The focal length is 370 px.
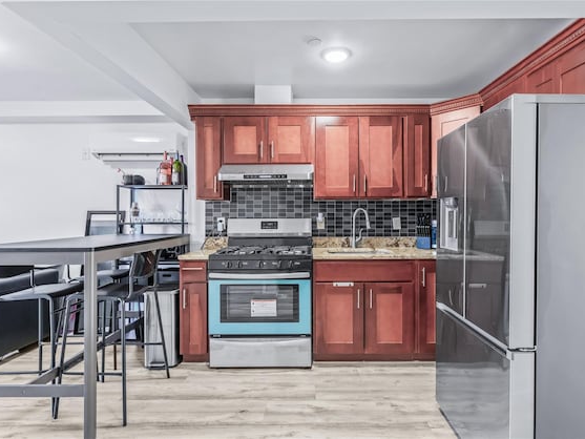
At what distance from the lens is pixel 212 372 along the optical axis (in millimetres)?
2928

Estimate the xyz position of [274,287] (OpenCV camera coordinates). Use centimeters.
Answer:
(-14, 55, 300)

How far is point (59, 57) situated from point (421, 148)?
118 inches

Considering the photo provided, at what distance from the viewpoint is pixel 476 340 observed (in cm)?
173

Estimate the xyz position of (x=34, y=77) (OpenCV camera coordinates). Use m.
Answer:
(-2.16, -1.20, 3.17)

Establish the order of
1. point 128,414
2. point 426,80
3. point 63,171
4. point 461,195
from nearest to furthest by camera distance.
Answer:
1. point 461,195
2. point 128,414
3. point 426,80
4. point 63,171

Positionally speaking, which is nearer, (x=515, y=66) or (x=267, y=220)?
(x=515, y=66)

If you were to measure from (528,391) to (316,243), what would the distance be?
7.70 ft

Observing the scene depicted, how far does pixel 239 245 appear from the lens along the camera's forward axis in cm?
362

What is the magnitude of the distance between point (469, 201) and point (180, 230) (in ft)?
9.62

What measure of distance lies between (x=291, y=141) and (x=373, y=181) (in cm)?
83

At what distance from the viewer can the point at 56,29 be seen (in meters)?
1.86

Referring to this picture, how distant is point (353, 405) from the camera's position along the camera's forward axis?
236 cm

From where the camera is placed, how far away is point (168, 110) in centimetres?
314

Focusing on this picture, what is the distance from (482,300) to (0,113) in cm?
460

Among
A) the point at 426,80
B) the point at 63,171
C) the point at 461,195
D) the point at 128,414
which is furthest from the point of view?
the point at 63,171

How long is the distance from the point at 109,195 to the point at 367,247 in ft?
9.37

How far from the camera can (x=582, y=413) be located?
4.79 feet

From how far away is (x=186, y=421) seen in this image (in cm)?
222

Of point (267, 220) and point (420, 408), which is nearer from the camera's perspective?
point (420, 408)

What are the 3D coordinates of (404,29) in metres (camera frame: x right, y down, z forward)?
(0.73, -1.23, 2.36)

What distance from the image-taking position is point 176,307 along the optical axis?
312cm
